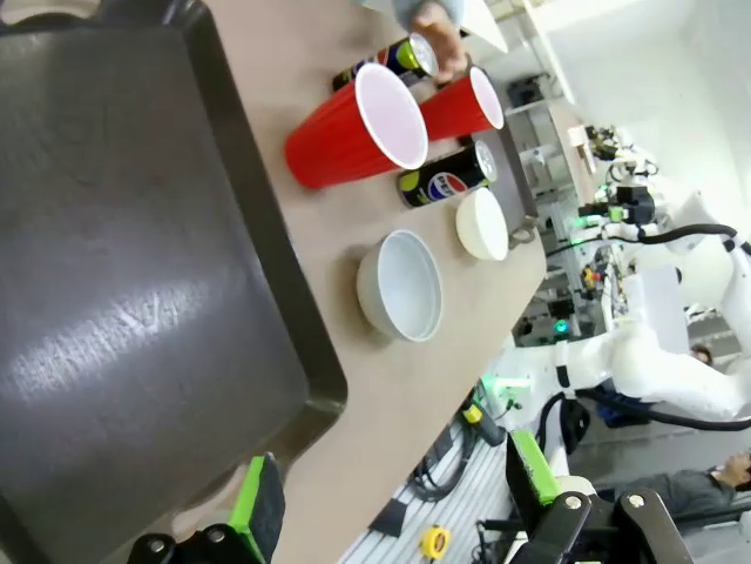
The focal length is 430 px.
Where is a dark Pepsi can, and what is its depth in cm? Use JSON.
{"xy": [445, 180], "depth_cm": 48.1}
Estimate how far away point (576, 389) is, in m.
0.900
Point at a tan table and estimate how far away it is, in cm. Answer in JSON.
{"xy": [392, 389], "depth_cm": 43.6}
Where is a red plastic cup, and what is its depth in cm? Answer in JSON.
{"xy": [340, 134], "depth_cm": 32.2}
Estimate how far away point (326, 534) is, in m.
0.325
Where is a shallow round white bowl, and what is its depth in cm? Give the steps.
Pixel: (403, 286)
Edge pixels: (398, 229), (398, 338)
Apparent size = 338 − 229 = 109 px
True size ≈ 11.1 cm
Depth = focal length × true size / apparent size = 430 × 11.1 / 109 = 43.8 cm
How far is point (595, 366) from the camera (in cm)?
84.6
